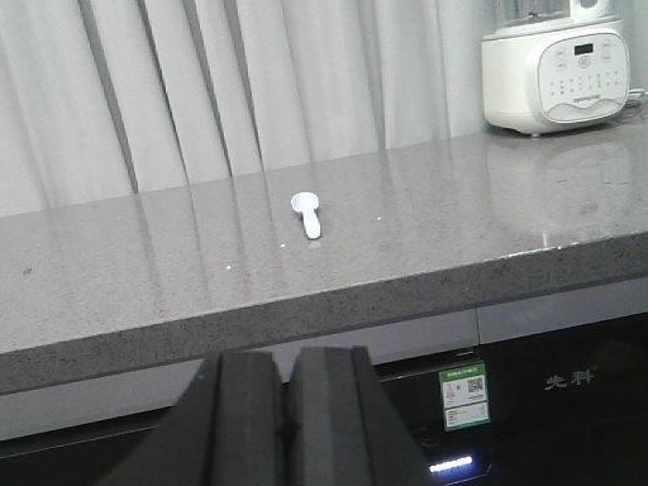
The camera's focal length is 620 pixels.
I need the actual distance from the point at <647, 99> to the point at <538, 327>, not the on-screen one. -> 0.794 metres
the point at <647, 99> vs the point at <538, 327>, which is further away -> the point at <647, 99>
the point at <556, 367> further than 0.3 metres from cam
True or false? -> true
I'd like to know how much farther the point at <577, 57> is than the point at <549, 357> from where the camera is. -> 0.369 metres
